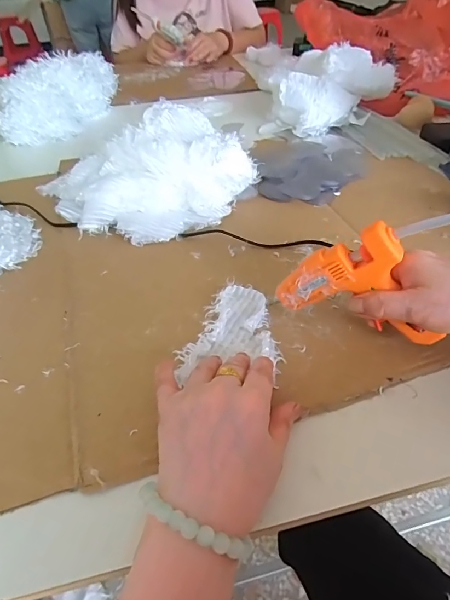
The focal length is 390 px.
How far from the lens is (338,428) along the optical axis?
0.309m

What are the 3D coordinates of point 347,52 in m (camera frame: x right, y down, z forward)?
(0.221, -0.446, 0.712)

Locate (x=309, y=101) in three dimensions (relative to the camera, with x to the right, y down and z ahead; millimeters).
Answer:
(147, -347, 689)

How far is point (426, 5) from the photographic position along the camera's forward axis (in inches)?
34.48

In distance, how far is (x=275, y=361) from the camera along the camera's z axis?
34.6cm

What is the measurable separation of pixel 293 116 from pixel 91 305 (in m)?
0.521

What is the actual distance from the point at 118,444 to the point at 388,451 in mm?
204

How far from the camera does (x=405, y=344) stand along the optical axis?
1.174 feet

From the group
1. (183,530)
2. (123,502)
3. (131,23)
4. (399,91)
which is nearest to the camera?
(183,530)

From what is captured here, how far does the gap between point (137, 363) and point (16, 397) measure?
0.335 ft

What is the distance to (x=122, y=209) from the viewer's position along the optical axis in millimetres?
494

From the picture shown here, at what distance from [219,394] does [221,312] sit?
13.2 centimetres

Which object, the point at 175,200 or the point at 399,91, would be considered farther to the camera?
the point at 399,91

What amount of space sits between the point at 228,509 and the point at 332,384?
0.148m

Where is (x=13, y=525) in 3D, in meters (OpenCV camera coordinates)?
(-0.142, 0.152, 0.265)

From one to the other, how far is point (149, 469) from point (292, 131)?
62.7cm

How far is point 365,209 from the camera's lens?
1.742ft

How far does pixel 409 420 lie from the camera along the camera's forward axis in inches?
12.20

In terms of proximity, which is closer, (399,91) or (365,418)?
(365,418)

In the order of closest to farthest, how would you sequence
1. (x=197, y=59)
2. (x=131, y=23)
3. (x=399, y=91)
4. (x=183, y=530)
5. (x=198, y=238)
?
(x=183, y=530)
(x=198, y=238)
(x=399, y=91)
(x=197, y=59)
(x=131, y=23)

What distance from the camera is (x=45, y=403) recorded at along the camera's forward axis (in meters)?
0.326

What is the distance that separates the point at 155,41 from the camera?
1089 mm

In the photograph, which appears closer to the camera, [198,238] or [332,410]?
[332,410]
